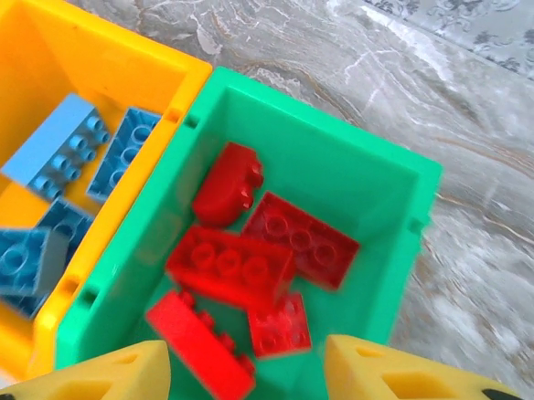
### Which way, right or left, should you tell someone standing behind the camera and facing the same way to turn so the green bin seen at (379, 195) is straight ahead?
right

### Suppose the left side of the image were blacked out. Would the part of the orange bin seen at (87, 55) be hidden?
yes

